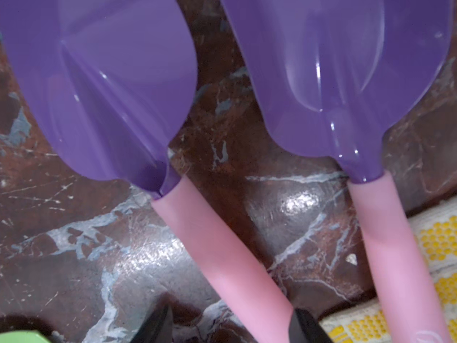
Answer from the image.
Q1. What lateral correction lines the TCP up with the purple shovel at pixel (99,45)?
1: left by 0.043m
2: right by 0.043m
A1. 1

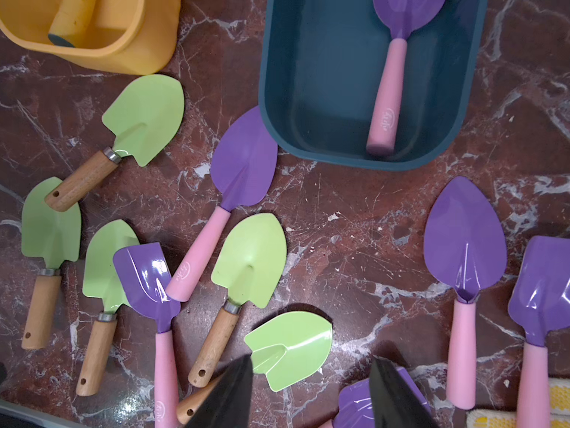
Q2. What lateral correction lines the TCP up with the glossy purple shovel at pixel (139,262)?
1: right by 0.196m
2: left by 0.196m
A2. 2

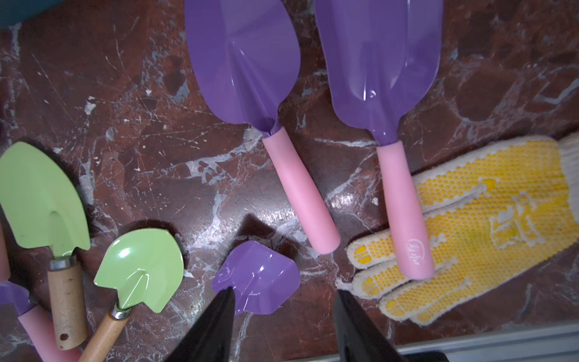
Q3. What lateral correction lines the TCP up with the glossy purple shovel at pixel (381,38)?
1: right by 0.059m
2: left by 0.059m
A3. 1

